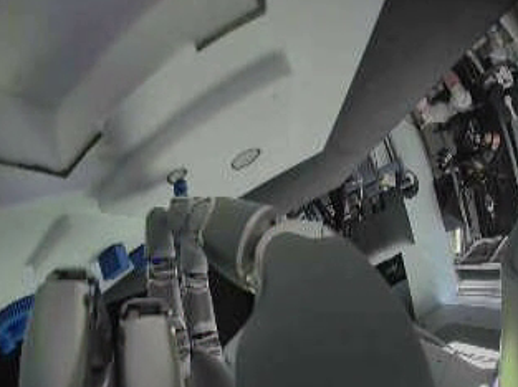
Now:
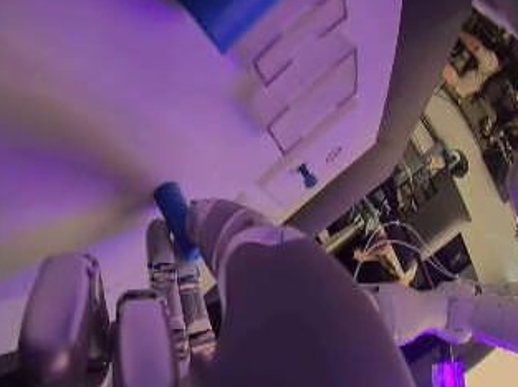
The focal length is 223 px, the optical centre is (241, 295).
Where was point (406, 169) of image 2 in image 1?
[357, 180]
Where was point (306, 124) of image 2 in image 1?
[103, 99]
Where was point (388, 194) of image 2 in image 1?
[334, 202]
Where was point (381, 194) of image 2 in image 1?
[327, 200]
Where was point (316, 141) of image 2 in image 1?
[196, 132]
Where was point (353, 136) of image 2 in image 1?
[287, 132]
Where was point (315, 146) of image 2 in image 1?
[195, 141]
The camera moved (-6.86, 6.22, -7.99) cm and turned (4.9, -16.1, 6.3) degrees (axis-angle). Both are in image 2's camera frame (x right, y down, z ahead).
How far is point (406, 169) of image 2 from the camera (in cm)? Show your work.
Match in image 1: (357, 180)
Lens distortion: too large to triangulate
Depth ≈ 107.1 cm
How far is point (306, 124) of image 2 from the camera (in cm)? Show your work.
Match in image 1: (103, 99)
Lens distortion: too large to triangulate
Depth ≈ 13.0 cm
